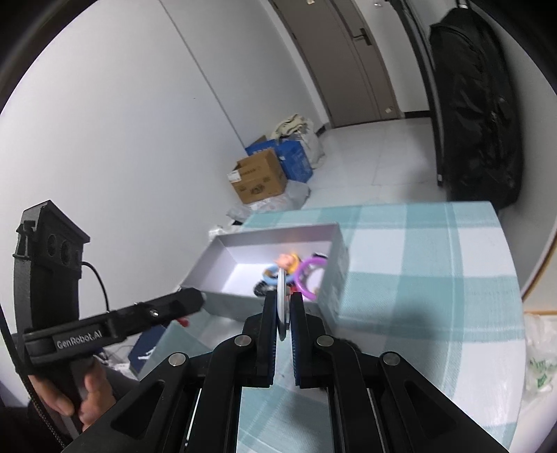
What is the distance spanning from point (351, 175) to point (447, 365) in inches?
50.74

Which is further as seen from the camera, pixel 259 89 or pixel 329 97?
pixel 329 97

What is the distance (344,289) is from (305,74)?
2.49m

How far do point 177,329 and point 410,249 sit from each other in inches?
13.10

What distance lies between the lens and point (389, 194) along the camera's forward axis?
96.8cm

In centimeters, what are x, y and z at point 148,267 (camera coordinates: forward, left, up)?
(85.4, 63.4, -11.9)

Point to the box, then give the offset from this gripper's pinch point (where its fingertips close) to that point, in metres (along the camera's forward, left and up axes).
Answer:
(223, 300), offset (0.083, 0.065, -0.024)

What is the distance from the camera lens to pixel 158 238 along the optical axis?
0.89 m

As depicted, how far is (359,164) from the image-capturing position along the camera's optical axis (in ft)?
4.36

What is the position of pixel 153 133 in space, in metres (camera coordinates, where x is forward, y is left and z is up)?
(0.799, 0.631, 0.523)

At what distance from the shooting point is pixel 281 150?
1.27m

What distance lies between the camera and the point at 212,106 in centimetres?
104.6

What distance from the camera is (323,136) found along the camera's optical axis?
213.3 centimetres

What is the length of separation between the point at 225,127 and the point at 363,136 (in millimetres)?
1249

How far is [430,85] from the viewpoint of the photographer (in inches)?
20.42

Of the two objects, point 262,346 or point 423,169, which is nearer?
point 262,346

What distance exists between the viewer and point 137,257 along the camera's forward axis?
2.650ft

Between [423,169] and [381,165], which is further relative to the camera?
[381,165]
